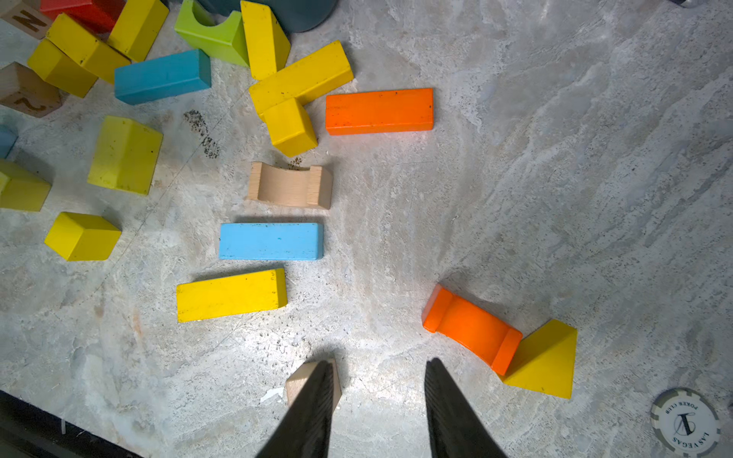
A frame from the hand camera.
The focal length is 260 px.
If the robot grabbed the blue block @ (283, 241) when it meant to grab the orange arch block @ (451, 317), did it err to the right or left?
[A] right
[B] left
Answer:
B
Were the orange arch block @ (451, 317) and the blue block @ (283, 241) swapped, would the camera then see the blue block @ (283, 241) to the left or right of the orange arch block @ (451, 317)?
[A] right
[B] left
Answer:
A
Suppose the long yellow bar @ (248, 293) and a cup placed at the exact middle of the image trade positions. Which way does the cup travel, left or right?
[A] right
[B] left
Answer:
B
